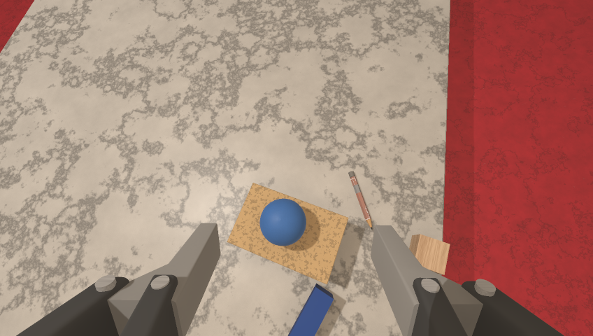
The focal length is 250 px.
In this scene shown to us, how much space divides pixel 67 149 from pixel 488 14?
1.86 m

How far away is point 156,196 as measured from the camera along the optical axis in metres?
0.43

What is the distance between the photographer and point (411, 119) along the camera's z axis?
0.43 meters

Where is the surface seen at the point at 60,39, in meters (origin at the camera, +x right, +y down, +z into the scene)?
(-0.526, -0.284, 0.564)

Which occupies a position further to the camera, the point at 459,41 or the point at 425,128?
the point at 459,41

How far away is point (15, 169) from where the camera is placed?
471 mm

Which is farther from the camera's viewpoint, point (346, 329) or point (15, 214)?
point (15, 214)

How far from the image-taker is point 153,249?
1.322ft

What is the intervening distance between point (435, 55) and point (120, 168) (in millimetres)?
607

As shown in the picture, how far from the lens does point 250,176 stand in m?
0.42

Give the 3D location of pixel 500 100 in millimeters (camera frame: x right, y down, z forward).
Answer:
(964, -318, 1192)

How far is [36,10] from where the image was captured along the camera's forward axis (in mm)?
601

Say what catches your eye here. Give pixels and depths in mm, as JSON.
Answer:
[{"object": "block", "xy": [312, 312], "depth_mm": 320}, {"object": "pencil", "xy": [360, 198], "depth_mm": 390}, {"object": "ball", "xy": [283, 222], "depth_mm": 282}, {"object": "box", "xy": [298, 254], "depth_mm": 323}]

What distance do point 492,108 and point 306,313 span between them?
1.33m

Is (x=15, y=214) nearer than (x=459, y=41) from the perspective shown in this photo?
Yes

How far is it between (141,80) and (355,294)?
55.3 centimetres

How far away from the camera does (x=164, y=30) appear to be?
54.5 centimetres

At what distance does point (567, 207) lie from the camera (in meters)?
1.02
